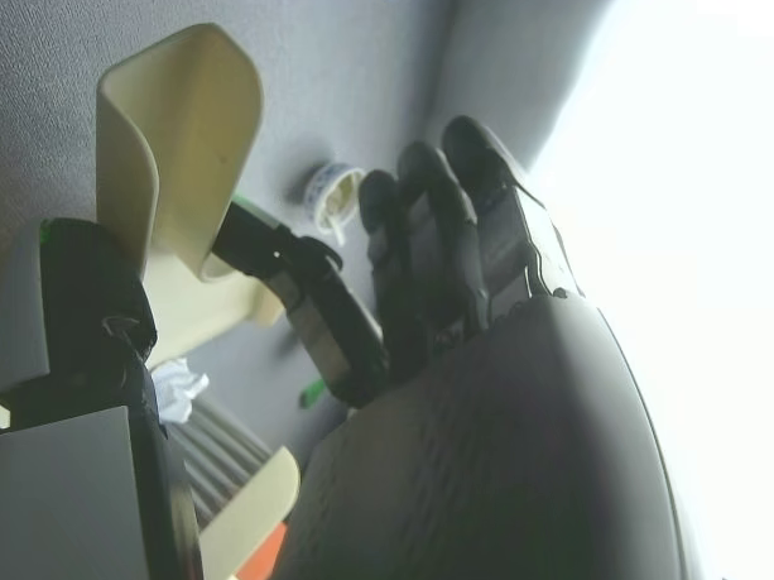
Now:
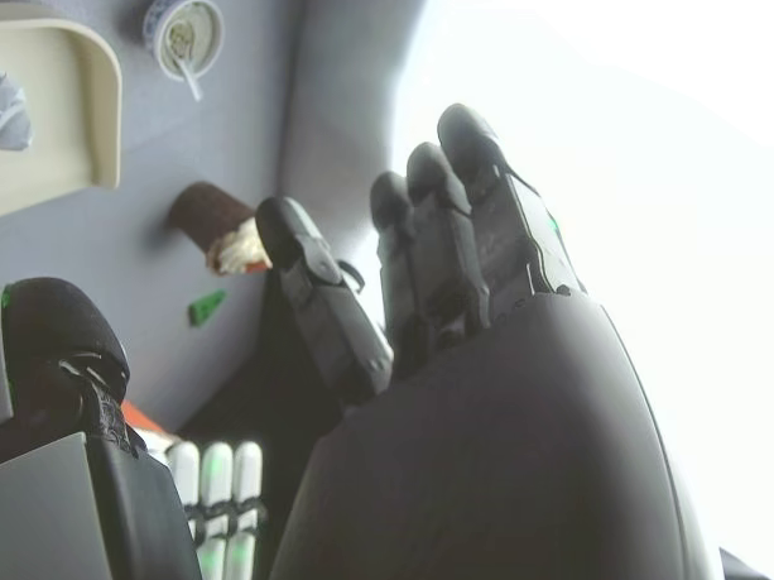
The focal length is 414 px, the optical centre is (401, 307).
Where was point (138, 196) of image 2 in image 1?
[279, 319]
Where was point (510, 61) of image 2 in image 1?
[627, 181]
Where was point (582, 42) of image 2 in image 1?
[706, 166]
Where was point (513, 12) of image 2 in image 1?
[631, 142]
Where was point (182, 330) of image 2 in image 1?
[293, 411]
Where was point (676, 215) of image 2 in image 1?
out of view
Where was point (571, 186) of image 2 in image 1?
[692, 290]
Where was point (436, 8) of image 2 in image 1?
[553, 143]
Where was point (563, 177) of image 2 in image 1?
[683, 282]
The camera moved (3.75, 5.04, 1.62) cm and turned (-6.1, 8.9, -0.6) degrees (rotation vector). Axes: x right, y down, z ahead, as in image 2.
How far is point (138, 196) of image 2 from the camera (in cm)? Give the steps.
In image 1: (279, 319)
Lens distortion: small
With the camera's turn undone = (279, 319) rotated by (6.1, -8.9, 0.6) degrees = (205, 272)
Parallax in y = 272 - 196 = 76 px
Pixels from centre = 272 - 307 = -35 px
Depth = (focal length · move down - pixels from centre · move ahead) / parallax = (414 · 5.04 - (-35) · 1.62) / 76 = (2086.56 - (-56.7)) / 76 = 2143.26 / 76 = 28.2 cm
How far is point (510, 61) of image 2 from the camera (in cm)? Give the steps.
In image 1: (627, 181)
Lens distortion: small
With the camera's turn undone = (627, 181) rotated by (6.1, -8.9, 0.6) degrees = (557, 144)
Parallax in y = 144 - 61 = 83 px
Pixels from centre = 144 - 307 = -163 px
Depth = (focal length · move down - pixels from centre · move ahead) / parallax = (414 · 5.04 - (-163) · 1.62) / 83 = (2086.56 - (-264.06)) / 83 = 2350.62 / 83 = 28.3 cm
